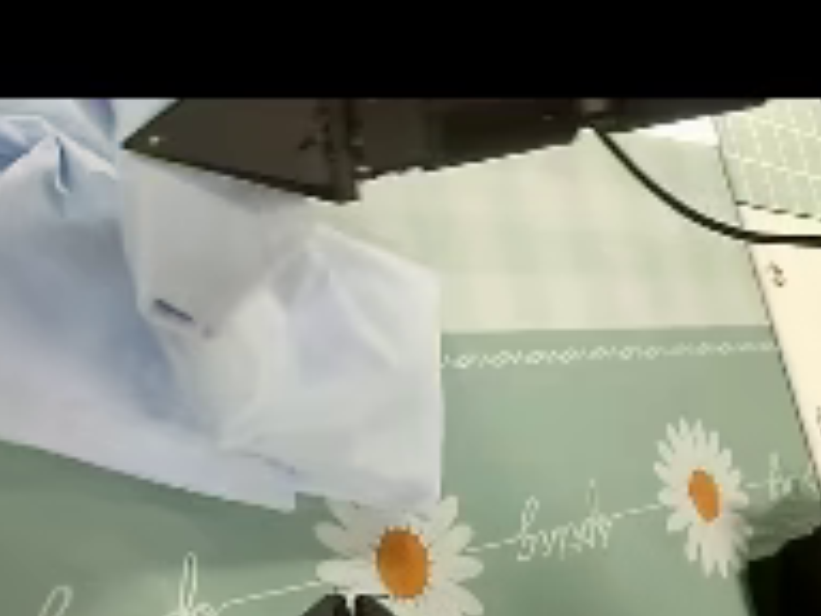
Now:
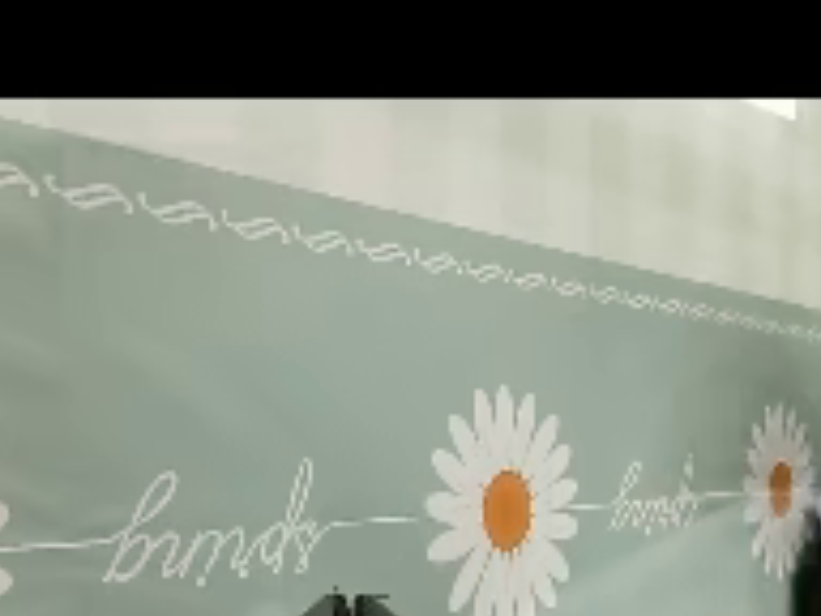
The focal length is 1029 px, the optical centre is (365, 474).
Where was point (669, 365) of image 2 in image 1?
[548, 408]
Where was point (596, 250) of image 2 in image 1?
[444, 325]
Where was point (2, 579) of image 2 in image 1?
out of view
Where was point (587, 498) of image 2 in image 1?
[487, 538]
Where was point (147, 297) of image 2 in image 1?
[17, 449]
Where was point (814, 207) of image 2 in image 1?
[674, 239]
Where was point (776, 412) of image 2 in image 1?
[680, 427]
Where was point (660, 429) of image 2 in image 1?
[552, 465]
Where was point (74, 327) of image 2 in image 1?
out of view
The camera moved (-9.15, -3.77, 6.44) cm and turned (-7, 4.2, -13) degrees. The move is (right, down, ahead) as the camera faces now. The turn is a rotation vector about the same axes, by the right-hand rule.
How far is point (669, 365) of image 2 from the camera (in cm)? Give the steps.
In image 1: (548, 408)
Lens distortion: small
Without the rotation = (548, 408) rotated by (7, -4.2, 13) degrees = (498, 317)
Disparity in x = 498 - 669 = -171 px
Pixels from centre = 498 - 365 = 133 px
Depth = (focal length · move right - pixels from centre · move ahead) / disparity = (1029 · (-9.15) - 133 · 6.44) / (-171) = (-9415.35 - 856.52) / (-171) = -10271.87 / (-171) = 60.1 cm
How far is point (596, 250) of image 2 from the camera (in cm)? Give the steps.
In image 1: (444, 325)
Lens distortion: small
Without the rotation = (444, 325) rotated by (7, -4.2, 13) degrees = (416, 209)
Disparity in x = 416 - 596 = -180 px
Pixels from centre = 416 - 365 = 51 px
Depth = (focal length · move right - pixels from centre · move ahead) / disparity = (1029 · (-9.15) - 51 · 6.44) / (-180) = (-9415.35 - 328.44) / (-180) = -9743.79 / (-180) = 54.1 cm
